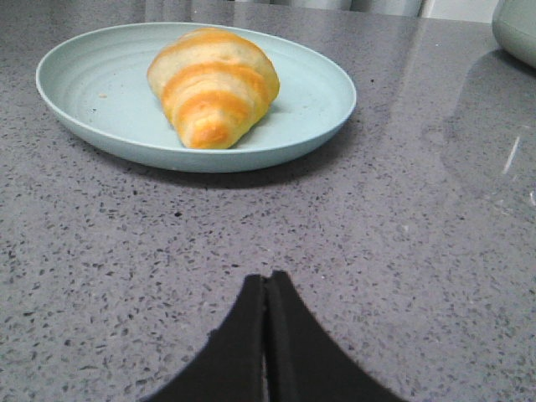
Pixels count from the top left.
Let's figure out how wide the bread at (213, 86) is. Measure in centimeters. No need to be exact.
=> Maybe 7 centimeters.
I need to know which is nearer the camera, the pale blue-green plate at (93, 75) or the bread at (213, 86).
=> The bread is closer to the camera.
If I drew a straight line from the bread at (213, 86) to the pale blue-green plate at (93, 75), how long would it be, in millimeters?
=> ~114 millimeters
